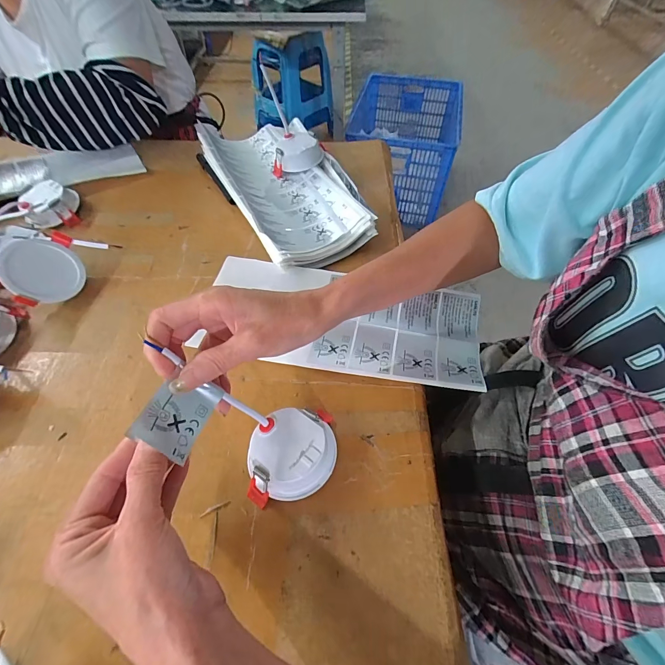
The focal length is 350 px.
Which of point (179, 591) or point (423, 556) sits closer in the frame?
point (179, 591)

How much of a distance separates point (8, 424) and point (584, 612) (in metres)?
0.464

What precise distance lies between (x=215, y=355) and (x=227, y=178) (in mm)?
340

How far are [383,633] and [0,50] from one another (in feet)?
3.479

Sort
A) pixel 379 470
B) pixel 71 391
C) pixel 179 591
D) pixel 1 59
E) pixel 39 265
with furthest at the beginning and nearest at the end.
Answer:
pixel 1 59 → pixel 39 265 → pixel 71 391 → pixel 379 470 → pixel 179 591

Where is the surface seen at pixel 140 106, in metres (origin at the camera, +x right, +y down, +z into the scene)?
(-0.303, -0.358, 0.539)

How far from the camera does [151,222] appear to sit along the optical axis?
0.482 meters

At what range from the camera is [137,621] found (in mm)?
158

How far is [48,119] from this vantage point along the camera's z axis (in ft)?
1.650

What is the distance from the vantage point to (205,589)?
184 millimetres

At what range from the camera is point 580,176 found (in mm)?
239

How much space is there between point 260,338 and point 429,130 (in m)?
2.216

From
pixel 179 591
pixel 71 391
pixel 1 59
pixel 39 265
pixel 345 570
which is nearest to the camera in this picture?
pixel 179 591

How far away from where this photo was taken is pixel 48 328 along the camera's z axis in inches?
14.67

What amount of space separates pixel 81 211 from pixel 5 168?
181 mm

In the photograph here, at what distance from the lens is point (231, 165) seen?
0.500m

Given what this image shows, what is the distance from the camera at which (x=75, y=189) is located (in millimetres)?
502

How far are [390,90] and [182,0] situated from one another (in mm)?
1140

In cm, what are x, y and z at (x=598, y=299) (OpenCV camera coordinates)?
(16.7, -2.1, 21.8)

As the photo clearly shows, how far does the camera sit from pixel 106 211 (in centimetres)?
49.1

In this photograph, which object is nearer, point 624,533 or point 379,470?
point 624,533

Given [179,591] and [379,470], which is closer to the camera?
[179,591]

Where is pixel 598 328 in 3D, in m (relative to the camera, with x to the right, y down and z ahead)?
(0.165, -0.003, 0.215)
